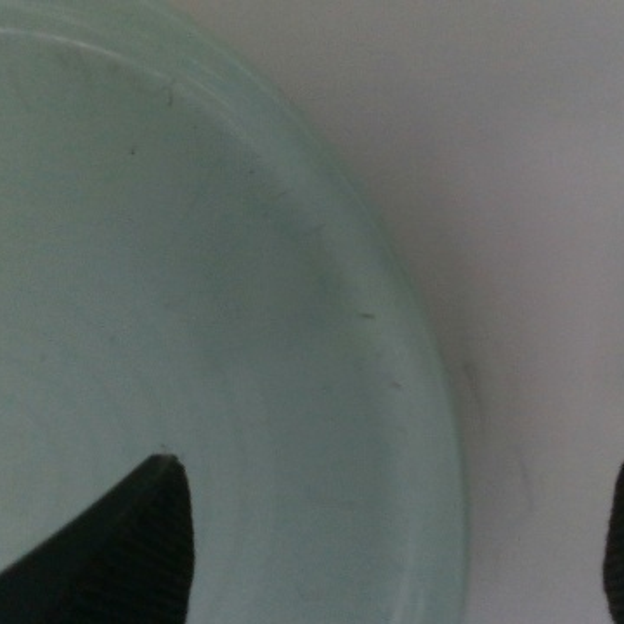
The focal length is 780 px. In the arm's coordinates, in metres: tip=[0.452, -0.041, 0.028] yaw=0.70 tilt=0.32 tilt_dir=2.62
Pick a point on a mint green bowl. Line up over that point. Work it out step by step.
Mint green bowl: at (104, 292)
Where the gripper would land: (398, 491)
Offset right in the picture: about -0.054 m
Offset up in the picture: about 0.035 m
Picture right, in the arm's axes = (cos(yaw), sin(yaw)) = (cos(0.70), sin(0.70)) = (0.765, 0.644)
Picture up, in the arm's axes = (-sin(yaw), cos(yaw)) = (-0.644, 0.765)
Move = offset right * picture right + offset up * picture up = -0.054 * (0.765, 0.644) + 0.035 * (-0.644, 0.765) = (-0.064, -0.008) m
Goal = tip + move = (0.452, -0.041) + (-0.064, -0.008) = (0.388, -0.049) m
Length of the move = sqrt((-0.064)^2 + (-0.008)^2) = 0.064 m
Lined up to begin with (within 0.02 m)? 0.064 >= 0.02, so no
